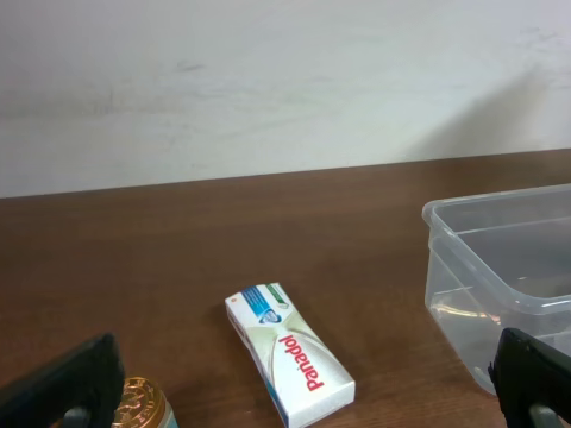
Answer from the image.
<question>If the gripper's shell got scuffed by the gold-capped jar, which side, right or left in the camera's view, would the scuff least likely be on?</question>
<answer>Right.</answer>
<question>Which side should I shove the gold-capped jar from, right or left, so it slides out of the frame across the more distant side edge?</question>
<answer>Left.</answer>
